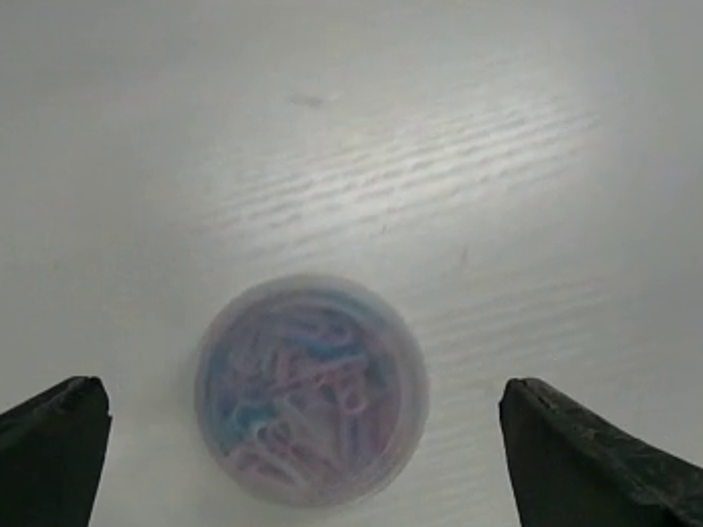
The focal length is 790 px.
whats closer to the camera pixel [488, 21] or pixel [264, 405]
Pixel [264, 405]
Which is at less depth: pixel [216, 409] or pixel [581, 367]?
Pixel [216, 409]
Please determine how far apart pixel [216, 409] and pixel [393, 523] are.
Around 3.2 inches
If you measured straight from pixel [581, 367] to pixel [264, 405] with a ruler, what would you get?
Around 4.4 inches
Report the point-to-point distance between pixel [158, 248] and pixel [488, 21].
Around 5.1 inches
Pixel [393, 523] is less than 20 inches from camera, true?
Yep
